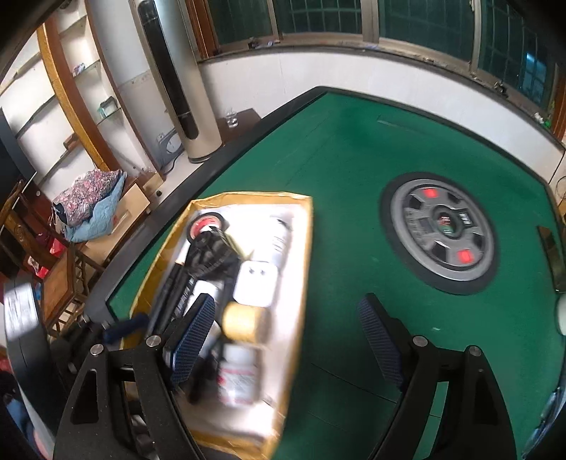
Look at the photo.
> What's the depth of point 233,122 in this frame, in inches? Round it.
I'd estimate 41 in.
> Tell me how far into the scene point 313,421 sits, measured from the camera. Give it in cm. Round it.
15 cm.
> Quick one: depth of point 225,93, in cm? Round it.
145 cm.
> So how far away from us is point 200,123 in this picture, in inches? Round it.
About 57 in.
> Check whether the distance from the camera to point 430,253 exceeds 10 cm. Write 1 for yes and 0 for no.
1
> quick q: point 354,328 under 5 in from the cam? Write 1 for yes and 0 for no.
0
